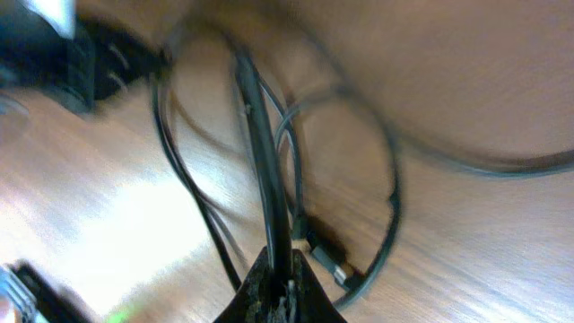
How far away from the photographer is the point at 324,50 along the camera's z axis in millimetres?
222

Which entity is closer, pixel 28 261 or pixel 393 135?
pixel 393 135

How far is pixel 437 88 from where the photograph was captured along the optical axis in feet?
0.622

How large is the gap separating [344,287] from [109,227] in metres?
0.311

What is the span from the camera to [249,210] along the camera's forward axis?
10.61 inches

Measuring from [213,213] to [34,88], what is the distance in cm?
17.1

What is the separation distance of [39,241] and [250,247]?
1.392 ft

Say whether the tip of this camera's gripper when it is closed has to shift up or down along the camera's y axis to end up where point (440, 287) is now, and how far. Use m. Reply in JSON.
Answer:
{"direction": "down", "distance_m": 0.053}

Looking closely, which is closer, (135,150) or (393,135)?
(393,135)

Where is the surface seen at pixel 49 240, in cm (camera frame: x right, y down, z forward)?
(-37.2, 12.8, 45.7)

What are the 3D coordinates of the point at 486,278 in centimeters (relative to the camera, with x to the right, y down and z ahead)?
(13.1, 7.7, 18.7)

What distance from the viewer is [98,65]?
0.198 meters

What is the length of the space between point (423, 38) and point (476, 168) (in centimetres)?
9.1

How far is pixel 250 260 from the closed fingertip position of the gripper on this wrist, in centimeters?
19.2

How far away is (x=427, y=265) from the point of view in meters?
0.203

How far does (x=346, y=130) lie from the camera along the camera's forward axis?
22.0 cm

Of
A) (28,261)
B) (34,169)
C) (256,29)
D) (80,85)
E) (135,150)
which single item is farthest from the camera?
(28,261)

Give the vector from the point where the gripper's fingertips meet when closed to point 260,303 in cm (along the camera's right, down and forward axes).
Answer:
(-0.5, -0.5, -3.4)

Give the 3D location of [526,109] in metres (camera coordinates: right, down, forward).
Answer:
(0.142, -0.030, 0.169)

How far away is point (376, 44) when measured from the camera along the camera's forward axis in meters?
0.204

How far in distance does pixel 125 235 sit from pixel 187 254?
0.354ft

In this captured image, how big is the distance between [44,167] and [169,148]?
278mm

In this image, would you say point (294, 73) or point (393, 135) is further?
point (294, 73)

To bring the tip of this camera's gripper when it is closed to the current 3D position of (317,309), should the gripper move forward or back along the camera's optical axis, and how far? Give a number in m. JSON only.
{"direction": "back", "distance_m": 0.036}

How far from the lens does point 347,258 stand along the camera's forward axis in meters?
0.230

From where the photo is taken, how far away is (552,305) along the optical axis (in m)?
0.173

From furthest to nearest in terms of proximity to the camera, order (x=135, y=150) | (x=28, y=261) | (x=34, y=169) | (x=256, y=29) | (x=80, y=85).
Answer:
(x=28, y=261) → (x=34, y=169) → (x=135, y=150) → (x=256, y=29) → (x=80, y=85)
